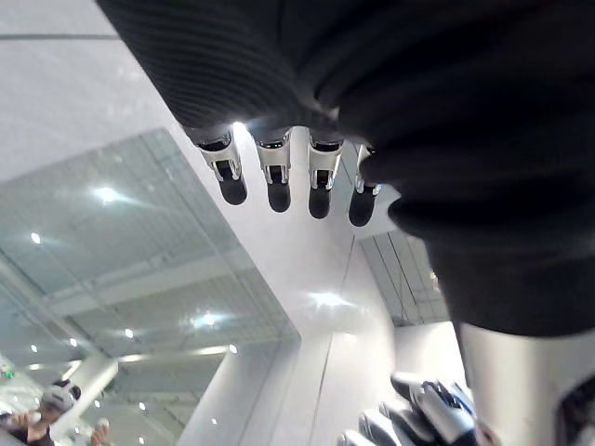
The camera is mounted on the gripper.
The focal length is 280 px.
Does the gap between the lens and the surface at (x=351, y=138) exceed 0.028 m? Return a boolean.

True

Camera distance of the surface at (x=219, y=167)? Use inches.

5.5 in

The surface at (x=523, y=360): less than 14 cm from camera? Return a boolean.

True

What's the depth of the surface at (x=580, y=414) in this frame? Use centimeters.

9.5 cm

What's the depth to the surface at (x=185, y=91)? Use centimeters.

7.0 cm

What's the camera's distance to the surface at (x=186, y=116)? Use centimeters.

8.1 cm

